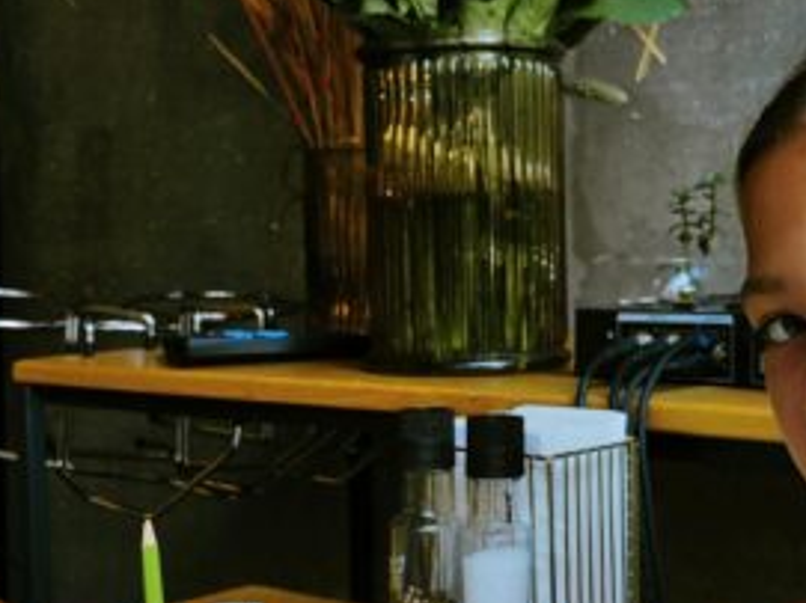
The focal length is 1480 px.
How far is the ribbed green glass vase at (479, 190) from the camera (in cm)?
131.3
